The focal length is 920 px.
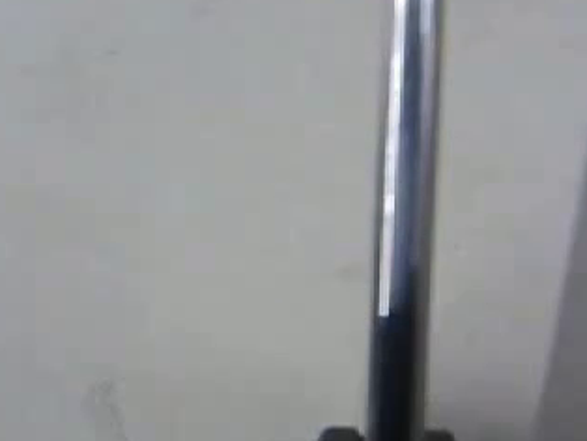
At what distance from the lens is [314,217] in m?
0.145

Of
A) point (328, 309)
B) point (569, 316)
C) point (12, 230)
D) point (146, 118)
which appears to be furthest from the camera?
point (12, 230)

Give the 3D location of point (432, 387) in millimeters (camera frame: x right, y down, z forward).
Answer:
(20, 24, 132)

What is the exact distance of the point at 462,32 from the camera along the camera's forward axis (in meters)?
0.130

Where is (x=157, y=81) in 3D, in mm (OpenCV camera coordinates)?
(-24, -24, 165)

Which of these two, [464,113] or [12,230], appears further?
[12,230]

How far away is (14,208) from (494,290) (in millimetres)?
105

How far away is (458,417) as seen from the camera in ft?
0.424

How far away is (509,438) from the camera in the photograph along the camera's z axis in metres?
0.125

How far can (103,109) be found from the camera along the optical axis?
17.3 cm

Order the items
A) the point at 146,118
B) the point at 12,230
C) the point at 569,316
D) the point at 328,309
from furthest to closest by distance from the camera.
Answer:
the point at 12,230, the point at 146,118, the point at 328,309, the point at 569,316

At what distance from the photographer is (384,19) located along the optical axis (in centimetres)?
13.7

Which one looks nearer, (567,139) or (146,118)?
(567,139)

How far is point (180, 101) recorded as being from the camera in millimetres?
162

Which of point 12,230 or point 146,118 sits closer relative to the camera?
point 146,118

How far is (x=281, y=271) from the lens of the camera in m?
0.149

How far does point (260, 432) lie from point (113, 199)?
0.052 m

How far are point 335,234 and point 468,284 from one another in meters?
0.024

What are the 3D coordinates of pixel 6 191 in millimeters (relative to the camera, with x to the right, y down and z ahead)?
(-57, -6, 190)

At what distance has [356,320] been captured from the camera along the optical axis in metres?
0.140

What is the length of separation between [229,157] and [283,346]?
3.3 centimetres

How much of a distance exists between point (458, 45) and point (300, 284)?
45mm
